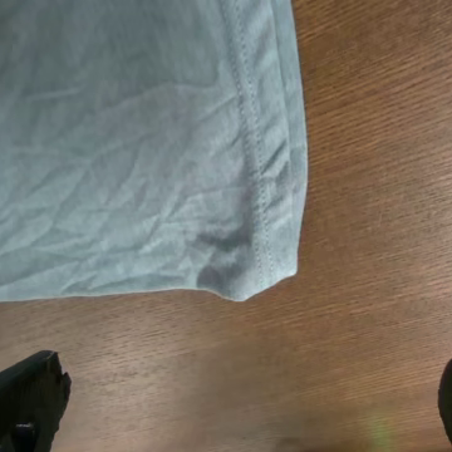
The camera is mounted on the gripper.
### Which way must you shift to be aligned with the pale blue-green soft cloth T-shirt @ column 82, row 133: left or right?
left

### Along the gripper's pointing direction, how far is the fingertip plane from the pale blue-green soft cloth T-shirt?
about 5.5 in

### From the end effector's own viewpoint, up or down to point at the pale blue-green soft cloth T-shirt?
up

